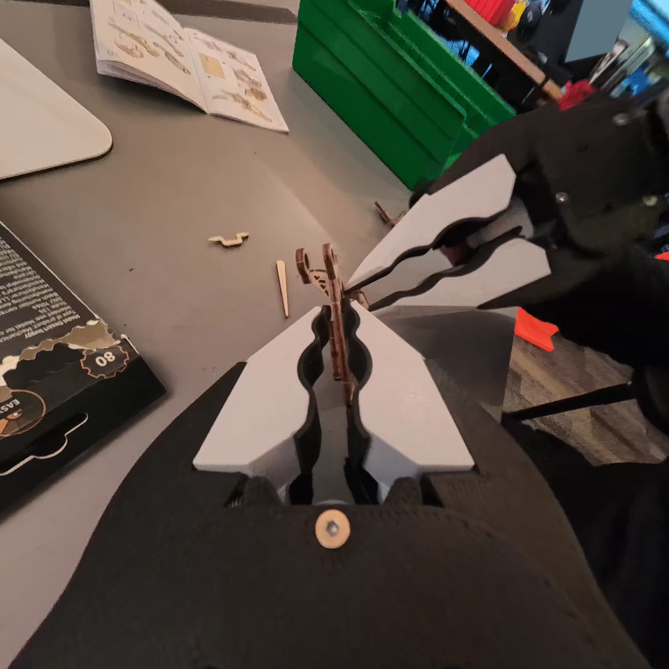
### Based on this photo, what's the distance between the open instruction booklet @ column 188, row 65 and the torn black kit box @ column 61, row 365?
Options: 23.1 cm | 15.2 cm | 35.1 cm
35.1 cm

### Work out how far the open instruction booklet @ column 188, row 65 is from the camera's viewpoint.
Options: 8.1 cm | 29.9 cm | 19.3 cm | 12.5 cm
29.9 cm

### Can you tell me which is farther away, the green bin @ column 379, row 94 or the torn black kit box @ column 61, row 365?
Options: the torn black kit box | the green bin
the green bin

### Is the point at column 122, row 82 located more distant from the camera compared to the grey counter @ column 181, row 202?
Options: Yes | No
Yes

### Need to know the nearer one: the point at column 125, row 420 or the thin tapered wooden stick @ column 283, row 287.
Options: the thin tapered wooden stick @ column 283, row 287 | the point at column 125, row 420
the point at column 125, row 420

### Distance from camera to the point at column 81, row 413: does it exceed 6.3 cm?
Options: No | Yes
Yes

